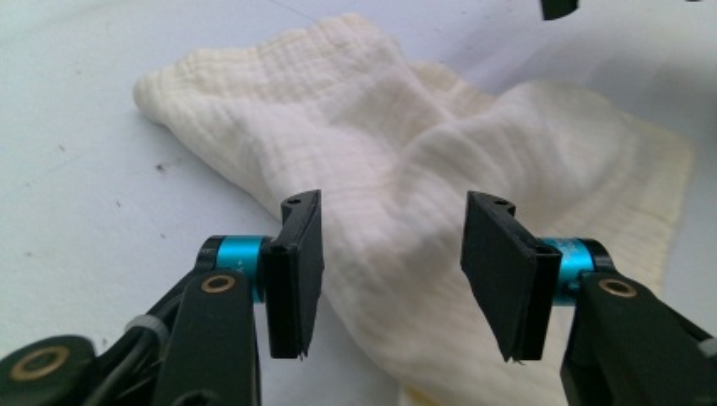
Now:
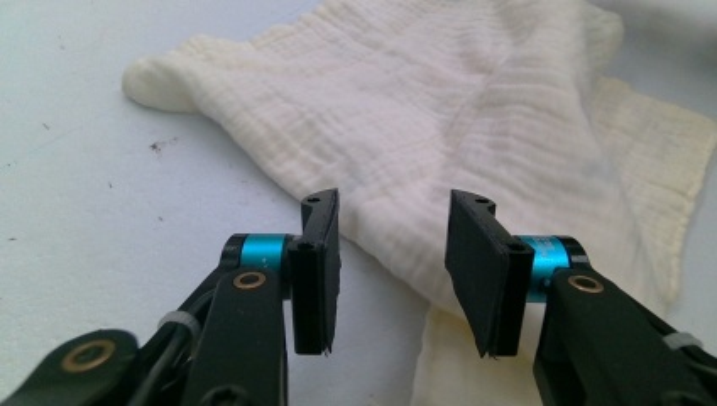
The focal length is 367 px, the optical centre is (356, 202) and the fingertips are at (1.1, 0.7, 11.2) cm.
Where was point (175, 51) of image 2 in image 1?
[172, 70]
